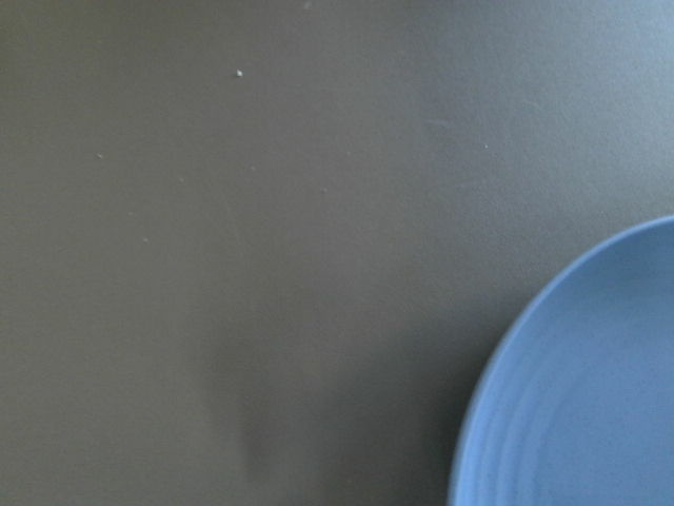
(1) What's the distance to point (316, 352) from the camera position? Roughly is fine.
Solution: 0.17 m
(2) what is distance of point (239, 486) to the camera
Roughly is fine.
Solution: 0.16 m
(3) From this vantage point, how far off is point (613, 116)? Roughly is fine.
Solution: 0.20 m
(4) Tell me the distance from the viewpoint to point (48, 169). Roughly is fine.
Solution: 0.16 m
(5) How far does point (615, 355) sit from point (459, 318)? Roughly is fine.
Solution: 0.06 m
